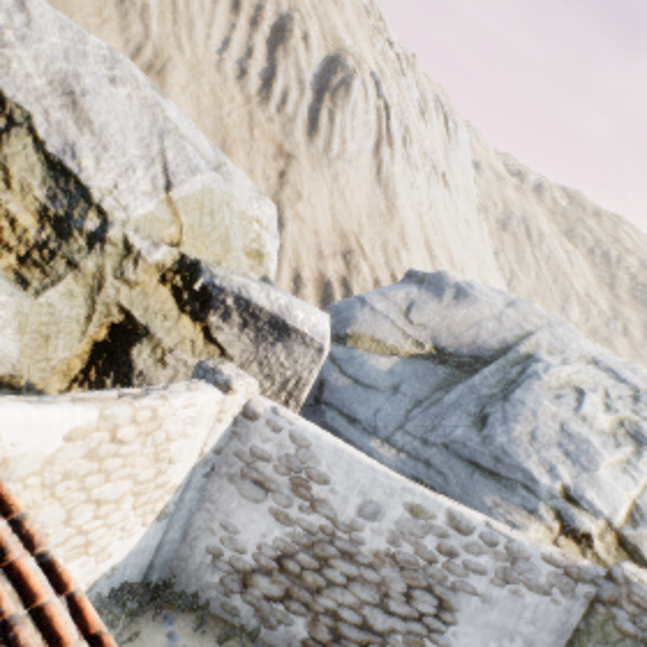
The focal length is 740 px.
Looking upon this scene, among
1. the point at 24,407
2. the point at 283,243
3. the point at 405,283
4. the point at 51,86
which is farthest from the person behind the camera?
the point at 283,243

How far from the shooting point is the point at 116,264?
10.4 meters

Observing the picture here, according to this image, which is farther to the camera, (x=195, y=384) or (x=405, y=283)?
(x=405, y=283)

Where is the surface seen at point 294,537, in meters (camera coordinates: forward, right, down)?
(9.95, -0.40, 2.96)

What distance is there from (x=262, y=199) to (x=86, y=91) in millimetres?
4938

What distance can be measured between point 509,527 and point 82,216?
7.18m

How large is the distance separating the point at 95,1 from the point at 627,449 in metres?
29.1

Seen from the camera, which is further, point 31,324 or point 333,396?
point 333,396

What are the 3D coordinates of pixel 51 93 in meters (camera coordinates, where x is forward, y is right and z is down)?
(11.20, -4.01, -3.35)

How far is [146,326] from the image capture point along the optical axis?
1076 cm

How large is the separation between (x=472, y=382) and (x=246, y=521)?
17.2ft

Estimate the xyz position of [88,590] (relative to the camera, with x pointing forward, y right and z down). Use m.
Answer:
(8.89, -2.88, 3.30)

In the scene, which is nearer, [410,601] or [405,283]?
[410,601]

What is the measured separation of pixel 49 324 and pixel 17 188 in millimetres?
2010

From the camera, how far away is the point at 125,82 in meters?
12.7

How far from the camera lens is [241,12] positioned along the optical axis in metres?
38.2

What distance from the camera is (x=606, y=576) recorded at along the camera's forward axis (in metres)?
9.27

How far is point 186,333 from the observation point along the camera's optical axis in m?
11.0

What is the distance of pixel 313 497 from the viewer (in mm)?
9878

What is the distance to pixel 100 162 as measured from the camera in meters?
11.0

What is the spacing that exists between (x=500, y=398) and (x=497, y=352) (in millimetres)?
2418

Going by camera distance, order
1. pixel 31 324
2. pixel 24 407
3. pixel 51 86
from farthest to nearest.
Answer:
1. pixel 51 86
2. pixel 31 324
3. pixel 24 407

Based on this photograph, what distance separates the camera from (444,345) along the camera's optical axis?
49.4 feet
